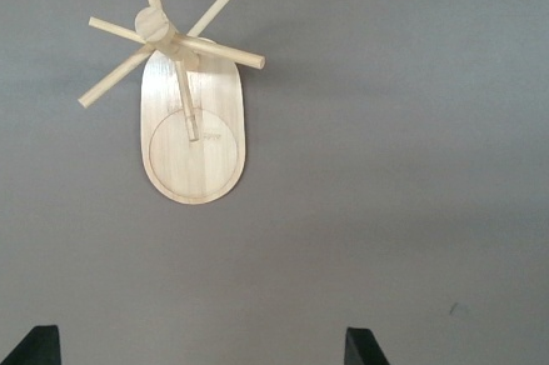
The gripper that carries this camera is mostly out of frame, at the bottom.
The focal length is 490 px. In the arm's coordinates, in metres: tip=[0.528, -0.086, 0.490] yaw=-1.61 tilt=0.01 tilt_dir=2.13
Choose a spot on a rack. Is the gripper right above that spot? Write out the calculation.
Rack: pixel (190, 125)
Going straight down, the gripper lands at: (229, 186)
Offset right in the image ≈ -0.032 m
Offset up in the image ≈ 0.081 m
Image right, in the arm's axes = (cos(yaw), sin(yaw)) = (cos(-1.61), sin(-1.61)) = (-0.039, -0.999)
Image up, in the arm's axes = (-sin(yaw), cos(yaw)) = (0.999, -0.039)
Move = offset right · image right + offset up · image up = -0.032 · (-0.039, -0.999) + 0.081 · (0.999, -0.039) = (0.082, 0.029) m
Goal = tip + move = (0.528, -0.086) + (0.082, 0.029) = (0.610, -0.057) m
Distance to move = √(0.082² + 0.029²) = 0.087 m
Lined up (within 0.02 m)? 0.087 ≥ 0.02, so no
